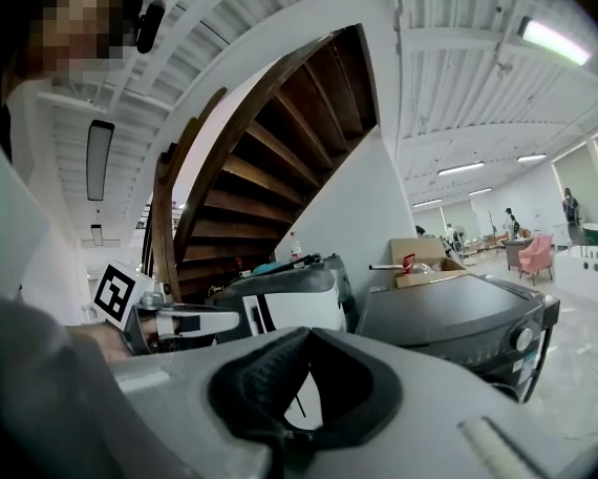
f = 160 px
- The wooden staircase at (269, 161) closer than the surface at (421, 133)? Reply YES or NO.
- YES
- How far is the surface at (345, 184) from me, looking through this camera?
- 1.82 meters
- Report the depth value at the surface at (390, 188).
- 1.64 meters
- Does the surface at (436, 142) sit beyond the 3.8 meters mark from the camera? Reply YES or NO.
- NO
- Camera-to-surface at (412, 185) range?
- 3.79 meters
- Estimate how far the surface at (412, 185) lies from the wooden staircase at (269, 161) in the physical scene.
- 4.41 meters
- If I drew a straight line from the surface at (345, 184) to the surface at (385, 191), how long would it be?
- 0.48 meters
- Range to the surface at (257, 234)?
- 1.77 meters
